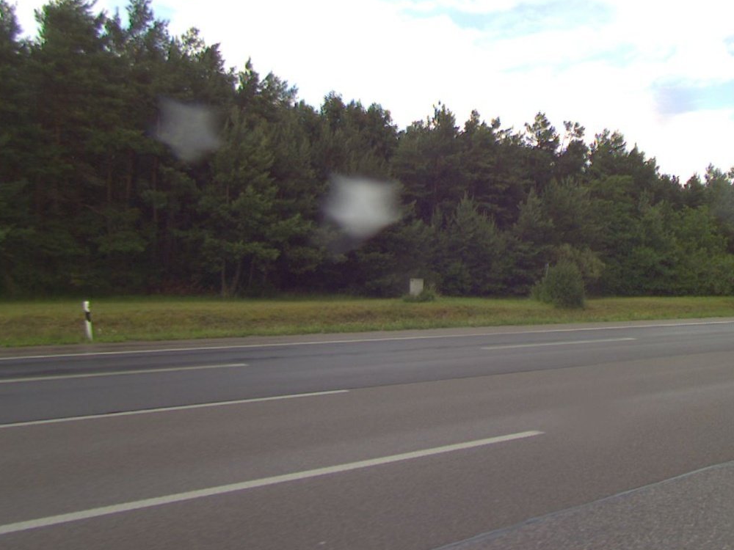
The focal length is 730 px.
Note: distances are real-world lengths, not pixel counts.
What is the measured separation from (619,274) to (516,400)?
151ft

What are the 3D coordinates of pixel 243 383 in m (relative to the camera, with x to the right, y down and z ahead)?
(-1.79, 1.54, 10.95)

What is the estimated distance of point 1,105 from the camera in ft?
99.3

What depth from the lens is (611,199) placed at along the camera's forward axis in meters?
54.6

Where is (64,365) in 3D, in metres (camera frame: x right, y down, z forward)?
(-5.23, 1.52, 13.34)

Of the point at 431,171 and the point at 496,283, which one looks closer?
the point at 496,283

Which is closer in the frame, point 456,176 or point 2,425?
point 2,425

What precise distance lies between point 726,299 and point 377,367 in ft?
134

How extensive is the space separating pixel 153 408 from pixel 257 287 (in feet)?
91.0

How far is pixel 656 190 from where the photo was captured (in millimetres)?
61183

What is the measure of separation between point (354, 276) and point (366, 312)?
36.4 feet

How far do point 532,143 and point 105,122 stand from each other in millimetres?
41604

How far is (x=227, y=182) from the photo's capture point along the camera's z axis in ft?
111

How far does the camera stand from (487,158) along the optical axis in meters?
50.9

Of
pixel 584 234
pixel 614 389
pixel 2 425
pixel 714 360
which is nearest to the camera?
pixel 2 425

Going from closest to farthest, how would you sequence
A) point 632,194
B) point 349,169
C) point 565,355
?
point 565,355 < point 349,169 < point 632,194

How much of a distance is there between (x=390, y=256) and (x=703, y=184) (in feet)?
151

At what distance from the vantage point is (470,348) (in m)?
16.4

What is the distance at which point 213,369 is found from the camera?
12781mm

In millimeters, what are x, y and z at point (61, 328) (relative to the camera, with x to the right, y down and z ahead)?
(-9112, 1557, 22996)

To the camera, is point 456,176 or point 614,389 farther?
point 456,176

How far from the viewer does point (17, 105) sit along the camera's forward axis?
103 ft

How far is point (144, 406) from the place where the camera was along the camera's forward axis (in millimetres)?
9081
